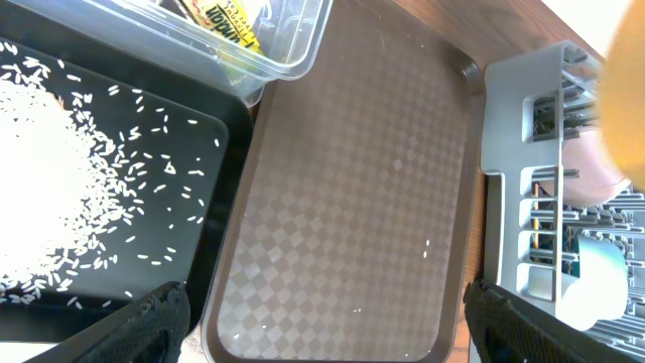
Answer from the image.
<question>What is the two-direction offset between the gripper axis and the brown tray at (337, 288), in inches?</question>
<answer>Go 0.5 in right and 6.8 in down.</answer>
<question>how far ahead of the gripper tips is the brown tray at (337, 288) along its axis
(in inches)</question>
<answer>7.1 in more.</answer>
